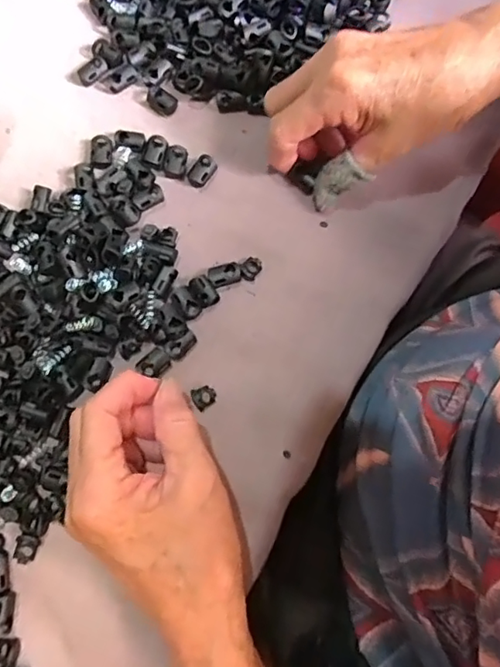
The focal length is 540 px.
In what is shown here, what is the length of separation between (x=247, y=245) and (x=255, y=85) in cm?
10.9

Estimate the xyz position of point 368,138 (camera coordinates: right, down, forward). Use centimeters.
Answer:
(6.5, -11.2, 29.2)

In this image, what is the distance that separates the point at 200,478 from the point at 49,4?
1.132 feet

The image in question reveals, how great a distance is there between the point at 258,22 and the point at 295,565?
371 mm

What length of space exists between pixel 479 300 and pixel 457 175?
9.1 cm

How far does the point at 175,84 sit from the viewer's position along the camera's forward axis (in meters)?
0.347

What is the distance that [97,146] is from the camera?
338 millimetres

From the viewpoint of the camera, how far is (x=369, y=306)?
33.3 centimetres

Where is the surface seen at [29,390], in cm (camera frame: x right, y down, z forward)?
(-12.8, 2.9, 31.0)

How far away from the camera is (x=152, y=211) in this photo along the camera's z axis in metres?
0.336

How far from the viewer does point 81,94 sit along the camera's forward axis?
1.138 feet

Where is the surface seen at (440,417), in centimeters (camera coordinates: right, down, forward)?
(10.4, 4.3, 30.7)

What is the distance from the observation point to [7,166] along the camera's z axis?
33.6 centimetres

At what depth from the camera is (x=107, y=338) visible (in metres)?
0.315

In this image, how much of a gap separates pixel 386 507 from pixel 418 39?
26.0cm

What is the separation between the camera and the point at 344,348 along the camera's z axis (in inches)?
13.03

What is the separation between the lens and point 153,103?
1.116ft
